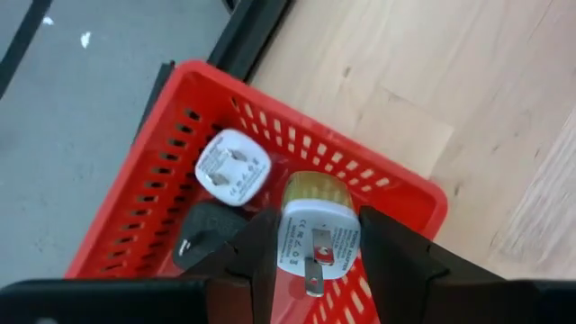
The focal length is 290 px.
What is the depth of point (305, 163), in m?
0.141
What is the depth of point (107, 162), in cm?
106.2
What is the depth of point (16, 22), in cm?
109.8
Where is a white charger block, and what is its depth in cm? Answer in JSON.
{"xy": [309, 214], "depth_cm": 9.7}
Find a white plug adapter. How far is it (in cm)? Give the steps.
Position in the image: (235, 163)
Endpoints: (207, 147), (259, 189)
Size in pixels = √((259 − 207)² + (189 − 147)²) = 67 px
Real size ≈ 2.9 cm
Distance = focal length × real size ÷ size in pixels = 290 × 2.9 ÷ 67 = 12.6 cm
